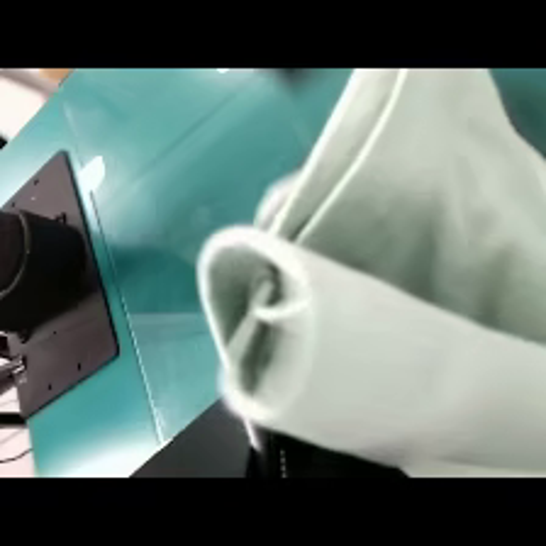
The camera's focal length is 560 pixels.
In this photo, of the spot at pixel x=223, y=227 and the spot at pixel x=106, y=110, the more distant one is the spot at pixel x=106, y=110.
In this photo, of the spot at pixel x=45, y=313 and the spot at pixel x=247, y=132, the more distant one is the spot at pixel x=45, y=313.
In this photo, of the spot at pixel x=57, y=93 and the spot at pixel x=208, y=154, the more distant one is the spot at pixel x=57, y=93.
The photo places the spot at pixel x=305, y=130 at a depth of 468 mm.
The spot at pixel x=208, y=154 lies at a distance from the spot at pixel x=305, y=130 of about 107 mm.
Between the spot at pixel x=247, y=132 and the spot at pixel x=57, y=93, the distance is 322 mm.
